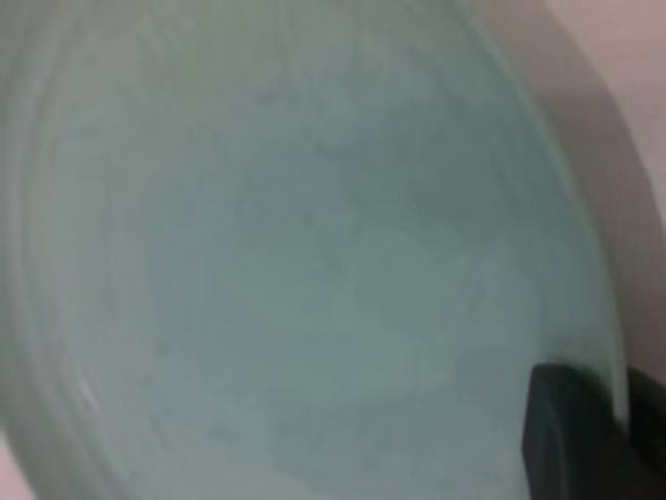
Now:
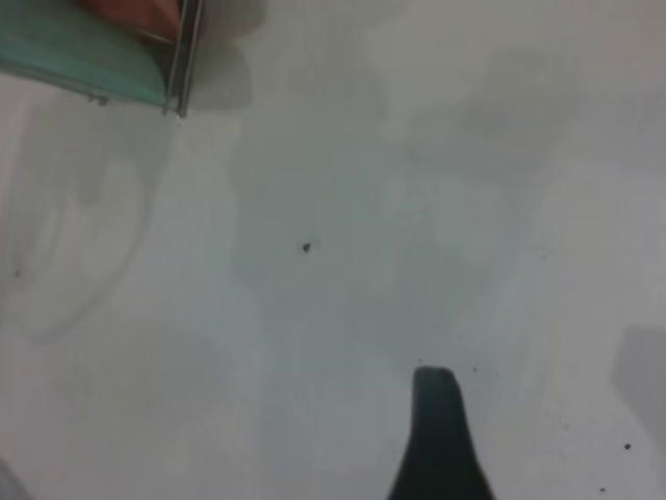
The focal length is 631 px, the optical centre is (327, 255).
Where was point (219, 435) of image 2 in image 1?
out of view
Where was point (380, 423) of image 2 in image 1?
out of view
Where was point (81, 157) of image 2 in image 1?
out of view
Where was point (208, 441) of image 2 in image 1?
out of view
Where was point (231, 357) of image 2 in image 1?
out of view
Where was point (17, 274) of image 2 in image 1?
out of view
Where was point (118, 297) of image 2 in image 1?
out of view
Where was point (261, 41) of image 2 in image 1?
out of view
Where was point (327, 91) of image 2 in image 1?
out of view
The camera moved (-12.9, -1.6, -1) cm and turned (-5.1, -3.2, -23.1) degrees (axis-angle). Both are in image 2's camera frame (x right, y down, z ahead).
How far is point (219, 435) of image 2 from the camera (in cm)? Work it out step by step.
Same point in image 1: out of view, so can't triangulate
Depth ≈ 32.1 cm
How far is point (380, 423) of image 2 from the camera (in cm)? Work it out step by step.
Same point in image 1: out of view, so can't triangulate
Depth ≈ 26.3 cm
